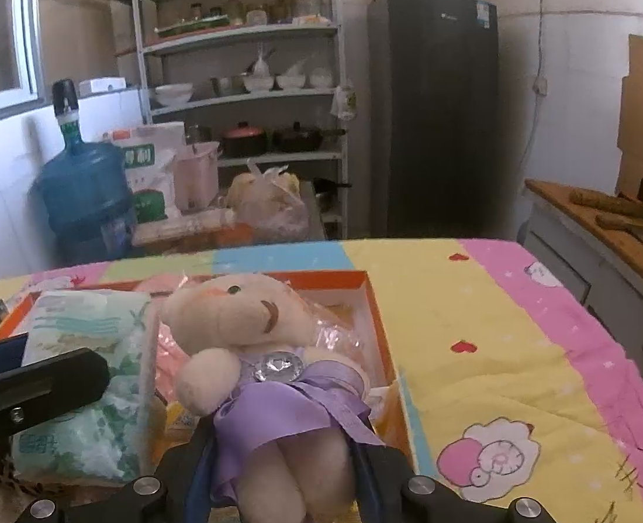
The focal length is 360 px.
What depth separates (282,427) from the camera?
0.267 ft

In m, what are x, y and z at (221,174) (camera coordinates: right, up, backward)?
(-0.498, 0.461, -1.772)

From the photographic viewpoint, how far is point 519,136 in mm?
1605

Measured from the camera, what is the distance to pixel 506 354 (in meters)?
0.22

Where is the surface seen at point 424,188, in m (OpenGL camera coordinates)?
(0.509, 0.372, -1.728)

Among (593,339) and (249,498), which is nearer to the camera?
(249,498)

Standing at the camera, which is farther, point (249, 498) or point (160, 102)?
point (160, 102)

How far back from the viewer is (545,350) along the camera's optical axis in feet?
0.73

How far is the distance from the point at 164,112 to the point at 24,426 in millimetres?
1869

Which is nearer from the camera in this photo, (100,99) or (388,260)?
(388,260)

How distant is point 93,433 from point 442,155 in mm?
1795

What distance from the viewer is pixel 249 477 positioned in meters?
0.08

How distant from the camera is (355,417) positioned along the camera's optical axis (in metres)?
0.09

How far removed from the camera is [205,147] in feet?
4.30

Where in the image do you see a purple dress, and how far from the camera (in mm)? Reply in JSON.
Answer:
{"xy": [260, 379], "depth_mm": 100}

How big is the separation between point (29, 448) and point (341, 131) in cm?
183.1

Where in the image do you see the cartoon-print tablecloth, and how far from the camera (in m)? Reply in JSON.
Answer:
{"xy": [529, 362], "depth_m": 0.212}

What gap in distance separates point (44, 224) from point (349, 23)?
1.80m

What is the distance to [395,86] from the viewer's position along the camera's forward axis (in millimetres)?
1494
